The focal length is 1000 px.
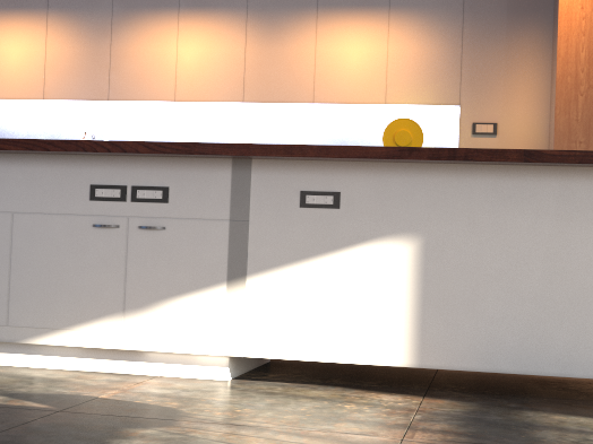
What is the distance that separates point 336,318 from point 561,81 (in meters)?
2.66

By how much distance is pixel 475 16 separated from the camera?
6547 millimetres

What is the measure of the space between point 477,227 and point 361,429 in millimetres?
1119

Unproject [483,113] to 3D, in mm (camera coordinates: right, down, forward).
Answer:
(1216, -705, 6514)

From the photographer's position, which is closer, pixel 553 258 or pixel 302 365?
pixel 553 258

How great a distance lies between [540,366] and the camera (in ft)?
12.5

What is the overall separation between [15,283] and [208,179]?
0.95 metres

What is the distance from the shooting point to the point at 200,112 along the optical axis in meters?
7.13

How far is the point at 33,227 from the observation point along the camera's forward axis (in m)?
4.24

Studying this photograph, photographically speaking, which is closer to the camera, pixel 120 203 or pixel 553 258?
pixel 553 258

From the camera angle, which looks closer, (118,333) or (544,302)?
(544,302)

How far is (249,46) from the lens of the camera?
684cm

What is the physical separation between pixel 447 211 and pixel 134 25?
379cm

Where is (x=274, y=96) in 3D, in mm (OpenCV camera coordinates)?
(-150, -849, 6789)

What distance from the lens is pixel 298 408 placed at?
3463 millimetres

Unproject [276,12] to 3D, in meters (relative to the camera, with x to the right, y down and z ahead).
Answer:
(-0.14, -1.42, 6.81)

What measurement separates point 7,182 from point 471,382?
2.18 metres

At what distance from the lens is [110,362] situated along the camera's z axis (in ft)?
13.8

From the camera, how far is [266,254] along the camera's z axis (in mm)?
4039

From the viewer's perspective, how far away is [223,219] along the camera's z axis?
408 cm

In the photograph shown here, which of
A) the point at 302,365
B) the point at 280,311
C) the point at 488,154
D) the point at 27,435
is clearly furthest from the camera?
the point at 302,365

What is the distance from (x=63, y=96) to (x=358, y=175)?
3.70 m

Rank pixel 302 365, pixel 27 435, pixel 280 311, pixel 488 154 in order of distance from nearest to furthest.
pixel 27 435
pixel 488 154
pixel 280 311
pixel 302 365
